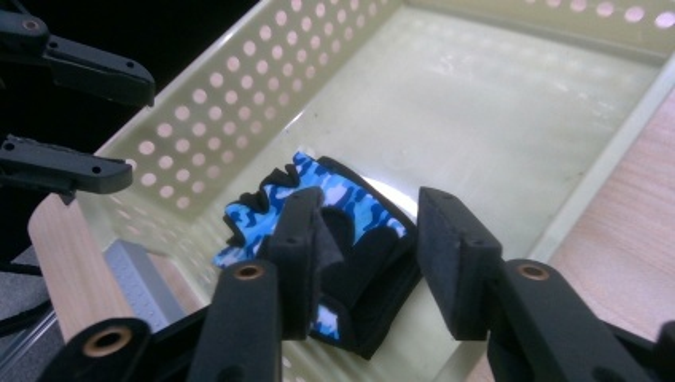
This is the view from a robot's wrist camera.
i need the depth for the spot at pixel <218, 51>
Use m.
I'd estimate 0.214 meters.
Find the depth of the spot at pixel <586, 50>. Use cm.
Roughly 22.2 centimeters.
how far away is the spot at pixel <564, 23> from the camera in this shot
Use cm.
About 22.9 centimeters.
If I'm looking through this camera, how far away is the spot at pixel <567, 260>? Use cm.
Roughly 17.0 centimeters from the viewpoint.
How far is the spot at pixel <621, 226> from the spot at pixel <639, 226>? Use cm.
About 0.7 centimeters.
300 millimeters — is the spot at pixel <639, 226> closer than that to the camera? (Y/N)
Y
